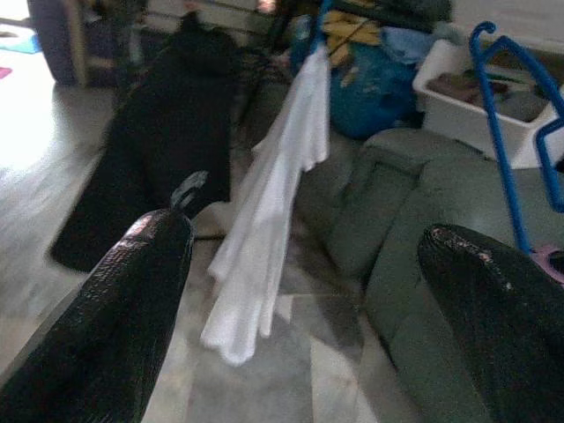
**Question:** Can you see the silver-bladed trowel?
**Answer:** no

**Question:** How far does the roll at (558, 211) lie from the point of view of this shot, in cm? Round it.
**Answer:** not found

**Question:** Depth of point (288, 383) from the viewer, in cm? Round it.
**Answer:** about 91 centimeters

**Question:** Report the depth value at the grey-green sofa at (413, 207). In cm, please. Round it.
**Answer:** about 94 centimeters

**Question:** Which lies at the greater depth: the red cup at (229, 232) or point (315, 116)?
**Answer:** not visible

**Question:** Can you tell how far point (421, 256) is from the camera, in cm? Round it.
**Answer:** about 10 centimeters

